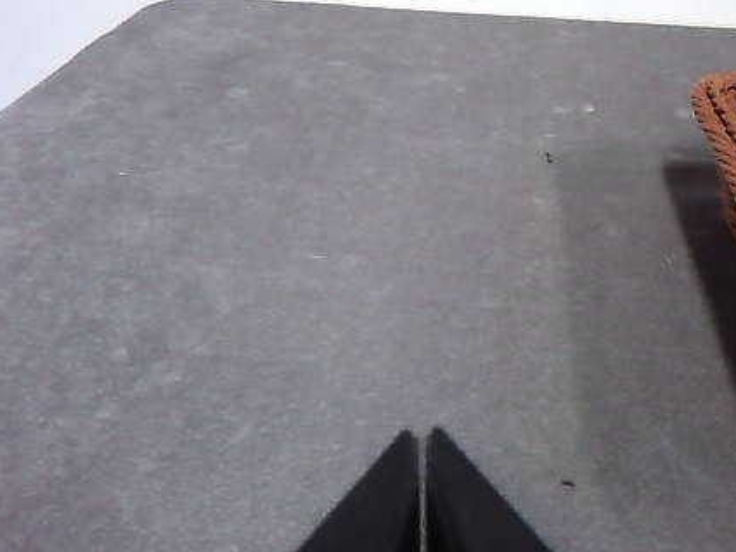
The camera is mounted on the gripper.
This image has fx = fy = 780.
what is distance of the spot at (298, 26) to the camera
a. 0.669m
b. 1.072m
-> a.
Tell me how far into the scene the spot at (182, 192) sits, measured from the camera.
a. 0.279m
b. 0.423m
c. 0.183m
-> b.
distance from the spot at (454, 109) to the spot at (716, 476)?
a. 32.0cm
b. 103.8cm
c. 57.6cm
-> a.
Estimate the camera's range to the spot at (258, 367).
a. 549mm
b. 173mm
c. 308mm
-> c.
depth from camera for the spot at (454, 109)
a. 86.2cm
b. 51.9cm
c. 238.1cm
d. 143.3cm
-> b.
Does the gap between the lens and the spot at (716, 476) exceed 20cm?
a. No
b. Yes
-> b.
